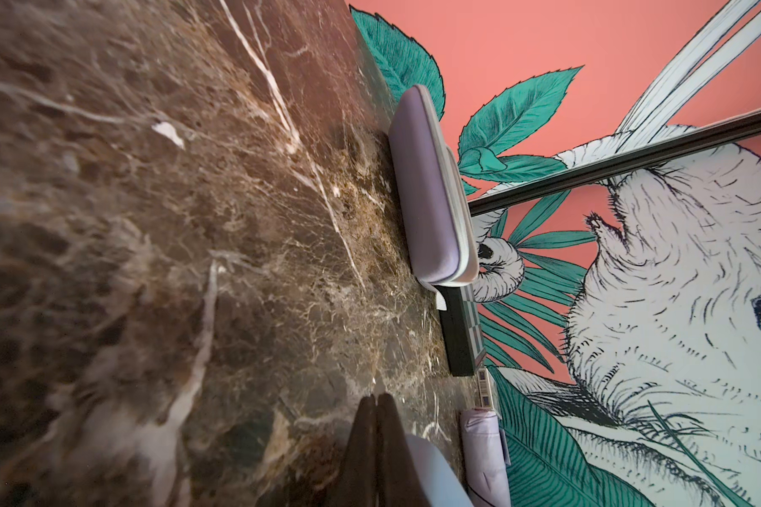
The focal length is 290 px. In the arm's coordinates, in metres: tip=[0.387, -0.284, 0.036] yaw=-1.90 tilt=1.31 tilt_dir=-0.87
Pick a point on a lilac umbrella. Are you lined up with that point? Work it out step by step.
Lilac umbrella: at (485, 456)
Going straight down, the gripper lands at: (291, 408)
Error right in the picture: about 0.272 m
Error up in the picture: about -0.037 m
Picture right, in the arm's axes = (cos(yaw), sin(yaw)) = (cos(-1.90), sin(-1.90)) = (-0.323, -0.946)
Picture up, in the arm's axes = (-sin(yaw), cos(yaw)) = (0.946, -0.323)
Move = error right * picture right + error up * picture up = 0.272 * (-0.323, -0.946) + (-0.037) * (0.946, -0.323) = (-0.123, -0.245) m
Goal = tip + move = (0.387, -0.284) + (-0.123, -0.245) = (0.264, -0.529) m
Distance to move = sqrt((-0.123)^2 + (-0.245)^2) = 0.274 m
Lined up (within 0.02 m)? 0.274 >= 0.02, so no
